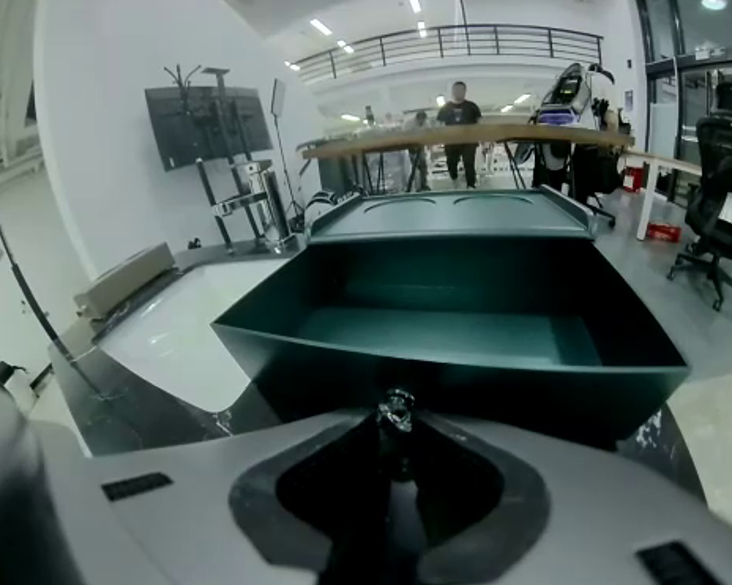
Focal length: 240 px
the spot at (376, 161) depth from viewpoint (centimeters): 238
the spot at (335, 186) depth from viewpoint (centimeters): 284
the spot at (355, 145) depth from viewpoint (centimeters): 64
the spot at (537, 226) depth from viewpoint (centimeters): 15
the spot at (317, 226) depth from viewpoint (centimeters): 24
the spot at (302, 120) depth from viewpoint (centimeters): 291
